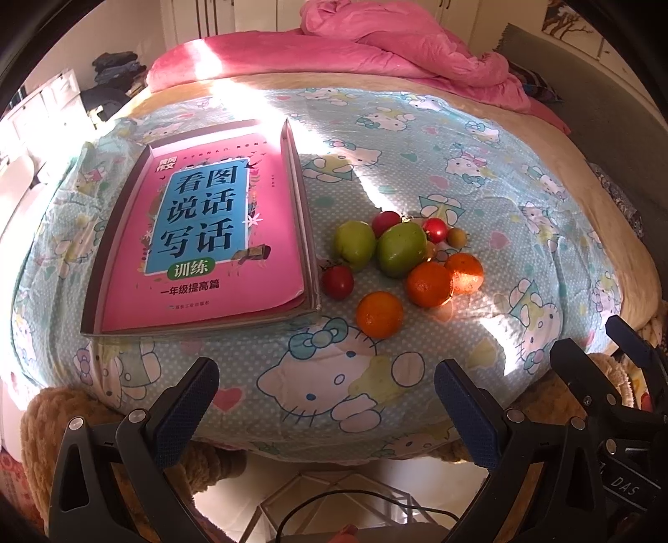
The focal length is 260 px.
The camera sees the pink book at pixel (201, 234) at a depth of 238 mm.
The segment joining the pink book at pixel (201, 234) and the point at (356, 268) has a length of 160 mm.
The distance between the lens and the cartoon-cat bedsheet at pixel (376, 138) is 366 mm.
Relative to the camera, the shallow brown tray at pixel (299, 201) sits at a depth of 236 mm.
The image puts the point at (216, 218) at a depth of 248 mm.
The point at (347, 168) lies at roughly 314 mm from the camera.
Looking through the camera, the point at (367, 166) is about 323 mm away.
